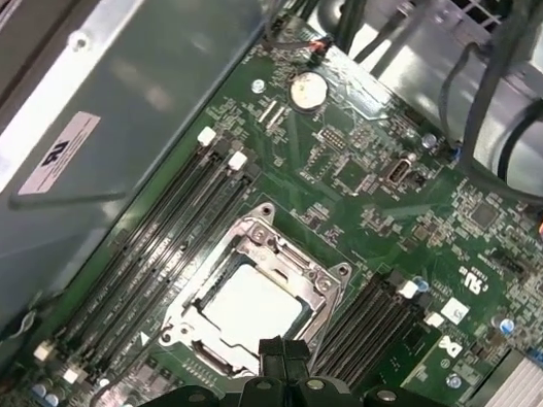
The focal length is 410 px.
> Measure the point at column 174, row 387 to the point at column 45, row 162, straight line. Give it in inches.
My estimate is 6.7 in.
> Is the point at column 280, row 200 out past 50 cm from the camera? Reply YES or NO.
NO
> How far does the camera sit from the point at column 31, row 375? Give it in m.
The depth is 0.238 m.
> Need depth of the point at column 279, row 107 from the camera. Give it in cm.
Its depth is about 23.2 cm.
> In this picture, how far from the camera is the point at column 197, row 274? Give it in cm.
Roughly 23.5 cm.
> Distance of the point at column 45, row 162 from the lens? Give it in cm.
The point at column 45, row 162 sits about 11.7 cm away.
